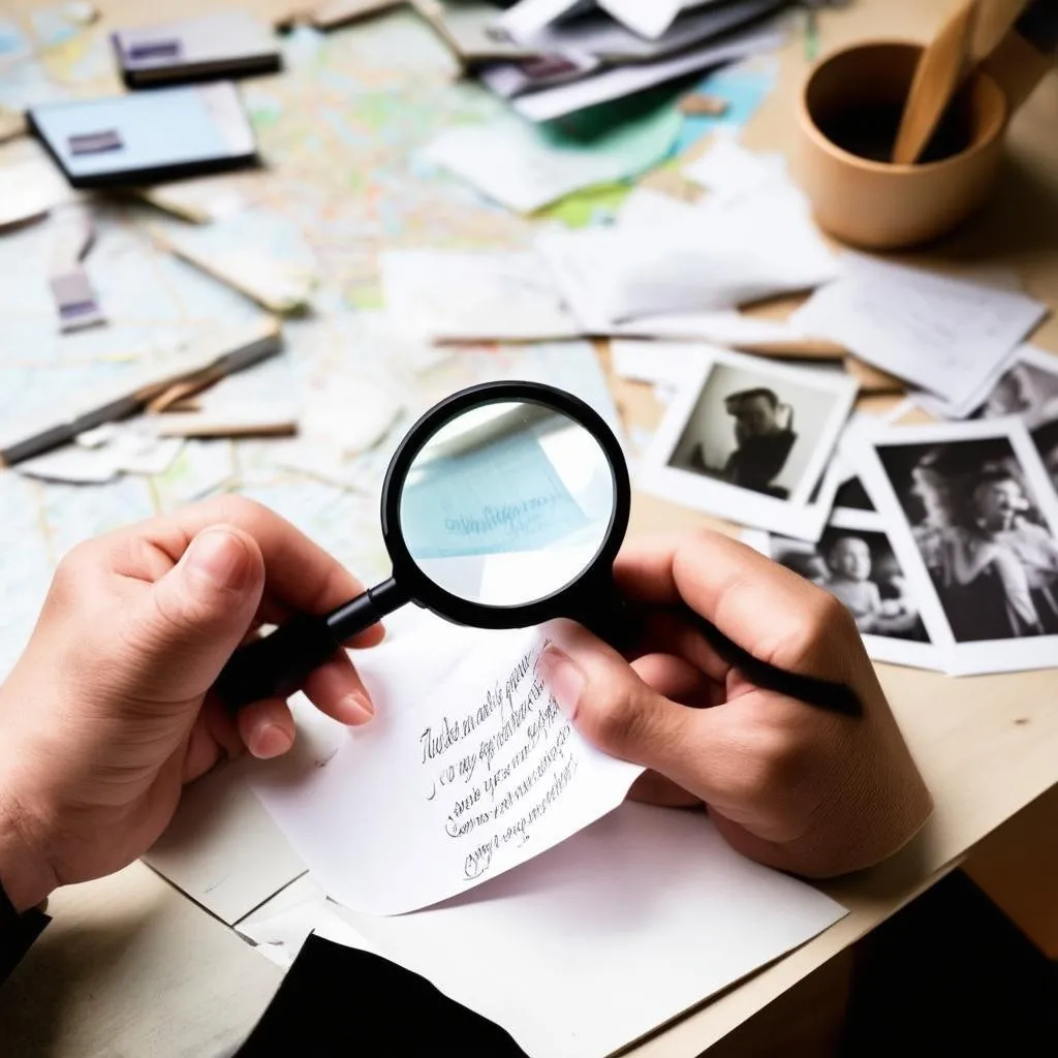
How far back from the lens is the magnifying glass lens located at (x=508, y=502)? A rough figure will do.

~59 cm

what is distance between the polaroid photo located at (x=752, y=443) and the magnifying glass lens located at (x=508, y=502)
A rough figure will do.

~18 cm

Please compute the straight-line distance between the handwritten note located at (x=440, y=773) and the wooden cup located at (x=884, y=183). A rough figure will do.

~33 cm

Find the distance between the spot at (x=178, y=782) and the camera. A rough figure will do.

~63 cm

How far is the handwritten note located at (x=440, y=773) from me, looking through this camera? A rough figure will do.

~62 cm

